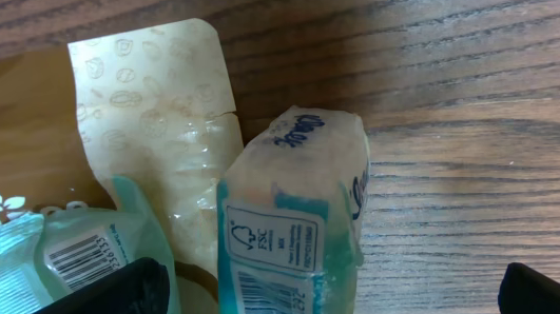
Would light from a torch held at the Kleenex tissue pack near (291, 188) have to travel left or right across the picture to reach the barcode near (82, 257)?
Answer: Left
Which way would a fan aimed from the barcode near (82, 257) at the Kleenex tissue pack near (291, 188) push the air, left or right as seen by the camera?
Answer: Right
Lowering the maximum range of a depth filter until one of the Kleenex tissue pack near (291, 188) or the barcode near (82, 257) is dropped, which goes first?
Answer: The barcode
